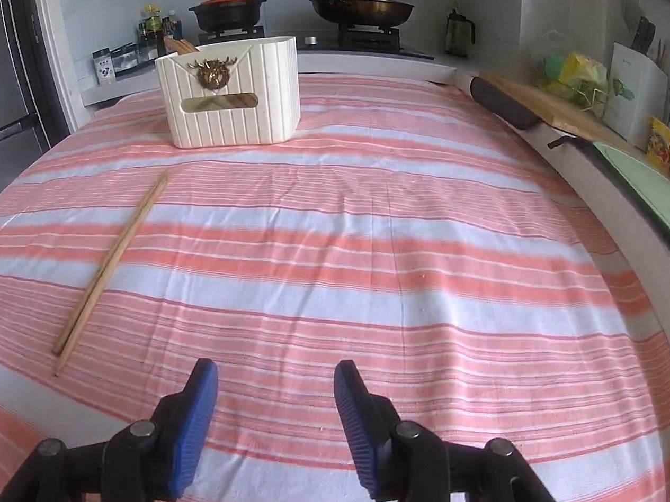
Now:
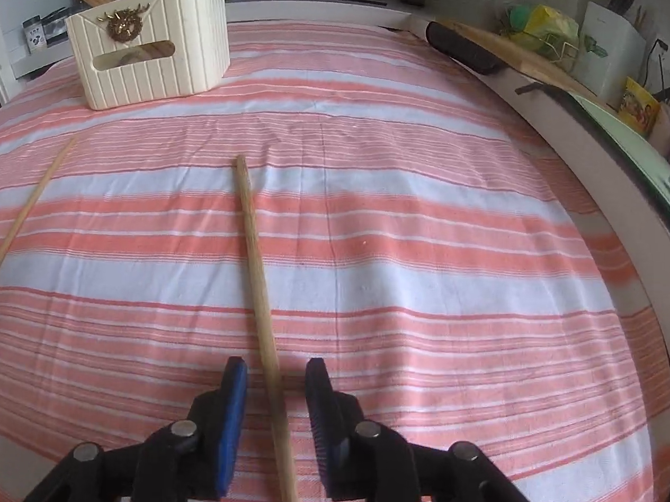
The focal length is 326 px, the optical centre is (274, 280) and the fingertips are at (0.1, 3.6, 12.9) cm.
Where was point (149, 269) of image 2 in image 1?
[253, 287]
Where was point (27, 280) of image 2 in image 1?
[136, 287]
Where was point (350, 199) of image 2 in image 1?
[411, 242]
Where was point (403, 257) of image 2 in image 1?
[452, 288]
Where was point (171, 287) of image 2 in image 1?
[273, 301]
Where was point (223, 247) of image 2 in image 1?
[313, 274]
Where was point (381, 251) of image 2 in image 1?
[436, 282]
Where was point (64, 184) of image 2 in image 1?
[162, 211]
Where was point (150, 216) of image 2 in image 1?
[248, 245]
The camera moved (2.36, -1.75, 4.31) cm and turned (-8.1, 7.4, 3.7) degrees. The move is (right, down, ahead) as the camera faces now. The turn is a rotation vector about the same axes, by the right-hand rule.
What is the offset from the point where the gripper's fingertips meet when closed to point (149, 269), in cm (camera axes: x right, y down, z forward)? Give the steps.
In image 1: (253, 287)
Lens distortion: too large to triangulate
Depth ≈ 16.0 cm
Right of the camera ≈ -6.4 cm
Down from the camera ≈ -0.6 cm
Offset = (right, down, depth) - fingertips = (-6.4, -0.6, 16.0) - (0.1, 3.6, 12.9) = (-6.5, -4.2, 3.1) cm
Between the fingers? no
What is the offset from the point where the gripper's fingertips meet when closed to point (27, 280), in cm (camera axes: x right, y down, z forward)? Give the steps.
In image 1: (136, 287)
Lens distortion: too large to triangulate
Depth ≈ 15.7 cm
Right of the camera ≈ -15.0 cm
Down from the camera ≈ 0.0 cm
Offset = (right, down, depth) - fingertips = (-15.0, 0.0, 15.7) - (0.1, 3.6, 12.9) = (-15.1, -3.6, 2.8) cm
Between the fingers? no
